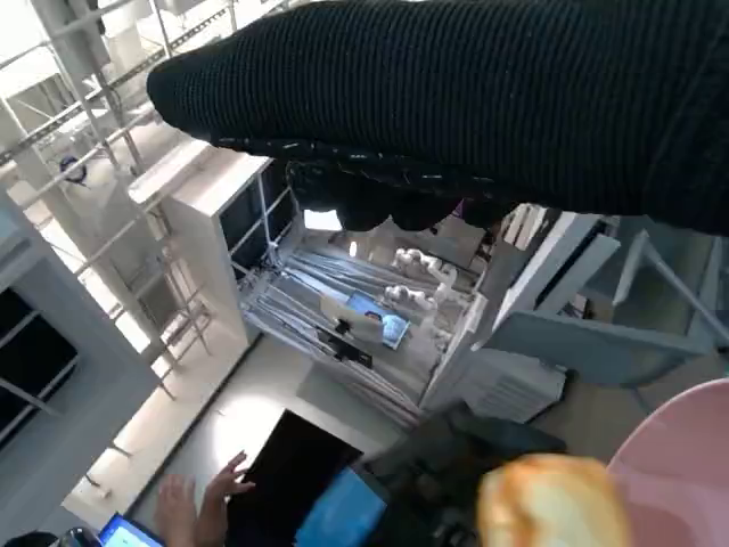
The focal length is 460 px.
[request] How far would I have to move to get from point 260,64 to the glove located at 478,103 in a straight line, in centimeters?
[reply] 4.5 cm
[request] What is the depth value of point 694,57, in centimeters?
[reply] 6.7 cm
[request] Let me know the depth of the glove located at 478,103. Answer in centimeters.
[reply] 8.4 cm
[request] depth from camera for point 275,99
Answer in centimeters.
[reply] 9.5 cm
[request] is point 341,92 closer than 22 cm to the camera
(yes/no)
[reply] Yes
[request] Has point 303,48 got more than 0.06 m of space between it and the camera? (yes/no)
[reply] Yes
